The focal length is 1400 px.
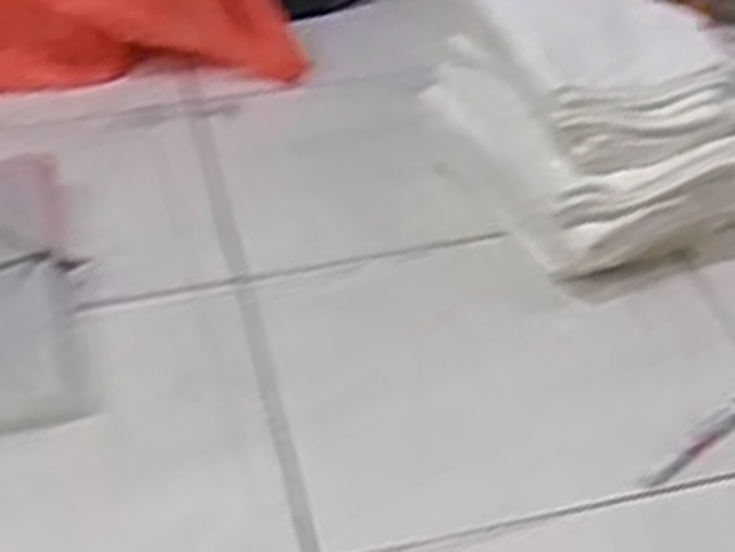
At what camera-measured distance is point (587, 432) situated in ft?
3.657

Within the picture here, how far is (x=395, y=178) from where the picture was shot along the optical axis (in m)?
1.479

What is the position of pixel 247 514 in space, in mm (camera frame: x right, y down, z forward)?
(-91, 180, 1065)

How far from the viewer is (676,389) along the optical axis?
1132 millimetres

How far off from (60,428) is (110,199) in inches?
16.12

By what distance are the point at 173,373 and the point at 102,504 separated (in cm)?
16.4

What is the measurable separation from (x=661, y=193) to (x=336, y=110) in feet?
1.708

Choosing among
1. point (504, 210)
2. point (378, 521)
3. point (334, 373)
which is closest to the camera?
point (378, 521)

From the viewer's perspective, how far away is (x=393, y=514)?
41.47 inches

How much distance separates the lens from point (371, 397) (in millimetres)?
1183

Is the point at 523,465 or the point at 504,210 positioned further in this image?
the point at 504,210

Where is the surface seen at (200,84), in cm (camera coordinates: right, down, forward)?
(-20.1, -23.2, 177.3)

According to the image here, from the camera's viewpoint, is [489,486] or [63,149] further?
[63,149]

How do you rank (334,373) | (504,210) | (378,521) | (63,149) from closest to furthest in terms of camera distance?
(378,521) < (334,373) < (504,210) < (63,149)

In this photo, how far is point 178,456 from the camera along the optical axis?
1130 millimetres

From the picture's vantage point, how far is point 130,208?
1506mm

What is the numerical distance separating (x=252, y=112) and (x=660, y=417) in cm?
74.4

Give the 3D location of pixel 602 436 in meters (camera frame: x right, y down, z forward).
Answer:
(0.188, 0.128, 1.109)

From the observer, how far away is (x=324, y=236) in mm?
1392

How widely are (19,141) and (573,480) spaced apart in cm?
82.8

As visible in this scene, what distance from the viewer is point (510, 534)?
40.84 inches

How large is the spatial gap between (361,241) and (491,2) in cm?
26.0

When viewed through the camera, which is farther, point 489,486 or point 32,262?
point 32,262
